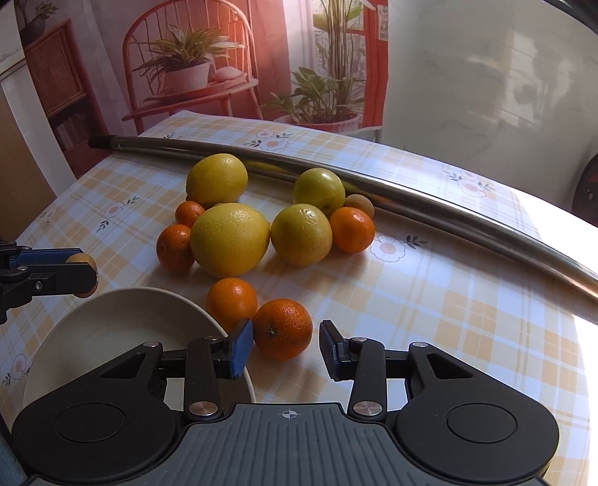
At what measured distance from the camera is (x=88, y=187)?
0.361m

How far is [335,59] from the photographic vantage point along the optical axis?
0.769 m

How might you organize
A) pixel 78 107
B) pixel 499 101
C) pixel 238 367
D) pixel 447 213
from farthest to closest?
pixel 499 101, pixel 78 107, pixel 447 213, pixel 238 367

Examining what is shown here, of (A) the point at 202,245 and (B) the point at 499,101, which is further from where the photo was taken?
(B) the point at 499,101

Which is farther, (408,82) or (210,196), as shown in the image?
(408,82)

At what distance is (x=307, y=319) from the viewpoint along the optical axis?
0.496ft

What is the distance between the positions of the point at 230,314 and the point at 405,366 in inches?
4.50

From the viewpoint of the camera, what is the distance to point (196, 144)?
13.13 inches

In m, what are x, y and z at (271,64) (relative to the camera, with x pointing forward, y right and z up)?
(0.748, -0.049, 0.643)

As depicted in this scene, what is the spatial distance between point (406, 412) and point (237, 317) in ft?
0.438

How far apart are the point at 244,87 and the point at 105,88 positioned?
0.468m

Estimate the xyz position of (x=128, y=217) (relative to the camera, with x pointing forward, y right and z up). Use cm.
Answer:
(29.3, -18.7, 5.2)

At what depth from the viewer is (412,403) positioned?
2.16 inches

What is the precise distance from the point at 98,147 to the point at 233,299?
538mm

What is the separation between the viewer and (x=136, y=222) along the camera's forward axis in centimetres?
28.5

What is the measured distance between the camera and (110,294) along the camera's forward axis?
0.612 ft

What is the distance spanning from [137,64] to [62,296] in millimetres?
784

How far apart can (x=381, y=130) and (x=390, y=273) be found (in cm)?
106.3

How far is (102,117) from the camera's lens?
2.256 feet

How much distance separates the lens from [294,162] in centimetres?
27.9

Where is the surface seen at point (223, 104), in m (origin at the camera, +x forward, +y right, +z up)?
(0.801, -0.206, 0.516)

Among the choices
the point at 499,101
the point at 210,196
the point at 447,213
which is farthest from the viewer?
the point at 499,101

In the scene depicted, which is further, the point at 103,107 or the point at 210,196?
the point at 103,107
